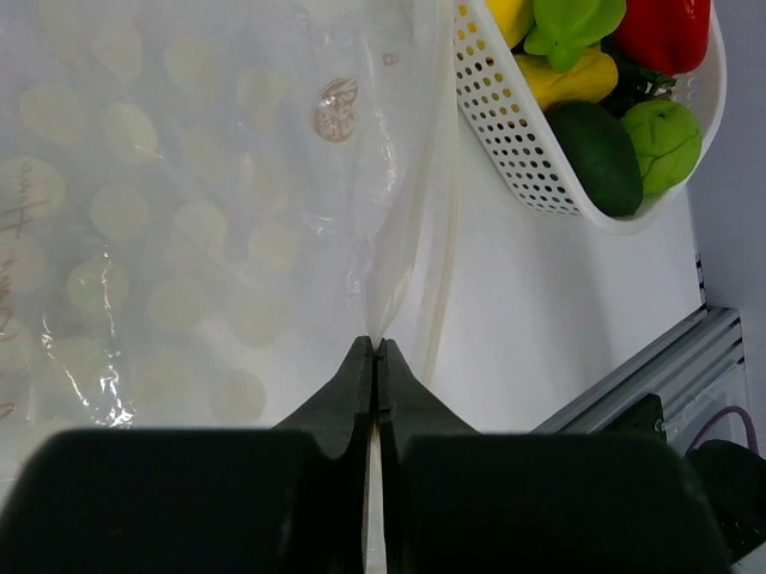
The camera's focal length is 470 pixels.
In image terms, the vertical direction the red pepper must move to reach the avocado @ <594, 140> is down.
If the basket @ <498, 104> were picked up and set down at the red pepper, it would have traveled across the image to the right.
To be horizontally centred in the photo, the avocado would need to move left.
